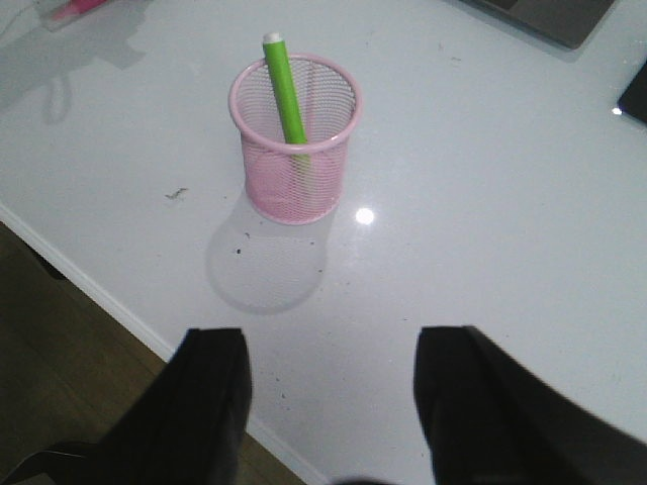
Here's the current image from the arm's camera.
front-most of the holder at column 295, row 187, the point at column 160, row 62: The holder at column 295, row 187
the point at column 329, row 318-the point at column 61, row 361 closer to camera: The point at column 329, row 318
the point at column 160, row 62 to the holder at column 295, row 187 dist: 8.9 in
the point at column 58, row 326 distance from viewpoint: 44.8 in
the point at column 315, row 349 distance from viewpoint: 13.8 in
